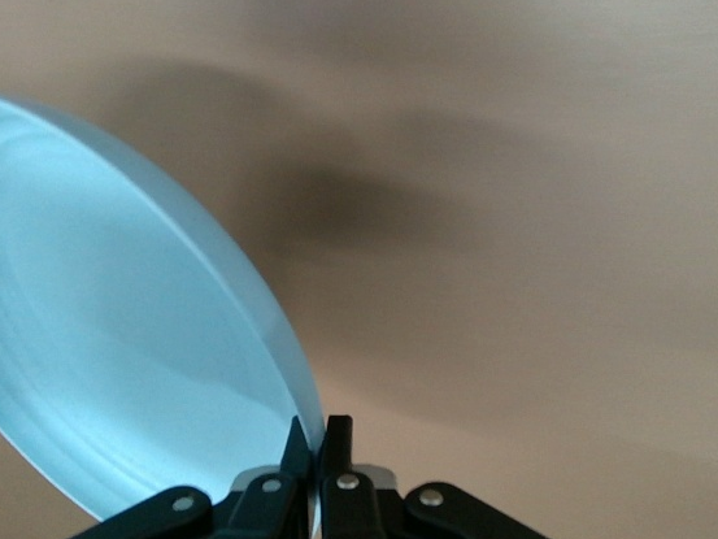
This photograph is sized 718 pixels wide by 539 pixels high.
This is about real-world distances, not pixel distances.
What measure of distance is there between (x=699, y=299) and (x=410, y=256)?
15.3 cm

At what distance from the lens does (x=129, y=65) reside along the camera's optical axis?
27.7 centimetres

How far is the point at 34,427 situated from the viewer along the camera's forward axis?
200 millimetres

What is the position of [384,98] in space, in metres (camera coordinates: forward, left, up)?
(0.252, -0.013, 0.087)

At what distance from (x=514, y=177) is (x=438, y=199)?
41mm

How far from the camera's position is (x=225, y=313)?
156 mm

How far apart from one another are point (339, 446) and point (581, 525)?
0.31 m

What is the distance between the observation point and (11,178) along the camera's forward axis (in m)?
0.15

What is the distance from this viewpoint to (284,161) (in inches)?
11.12

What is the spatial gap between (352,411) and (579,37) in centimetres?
26.7

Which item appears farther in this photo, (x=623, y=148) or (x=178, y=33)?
(x=178, y=33)

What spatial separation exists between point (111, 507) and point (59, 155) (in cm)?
14.2

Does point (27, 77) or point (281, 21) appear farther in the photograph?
point (27, 77)

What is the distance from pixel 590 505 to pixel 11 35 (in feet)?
1.56

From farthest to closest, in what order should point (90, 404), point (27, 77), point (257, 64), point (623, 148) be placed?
point (27, 77) > point (257, 64) > point (623, 148) > point (90, 404)

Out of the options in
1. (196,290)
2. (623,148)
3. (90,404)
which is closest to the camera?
(196,290)

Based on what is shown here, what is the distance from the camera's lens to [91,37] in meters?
0.27

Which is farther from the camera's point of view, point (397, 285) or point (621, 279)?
point (397, 285)

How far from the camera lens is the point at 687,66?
216 millimetres

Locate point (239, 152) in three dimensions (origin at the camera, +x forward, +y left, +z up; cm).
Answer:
(28.6, 6.9, 6.7)

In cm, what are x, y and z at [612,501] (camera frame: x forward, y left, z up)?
(34.4, -17.2, -15.8)

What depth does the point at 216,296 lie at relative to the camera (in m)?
0.15

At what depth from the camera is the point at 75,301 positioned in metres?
0.18
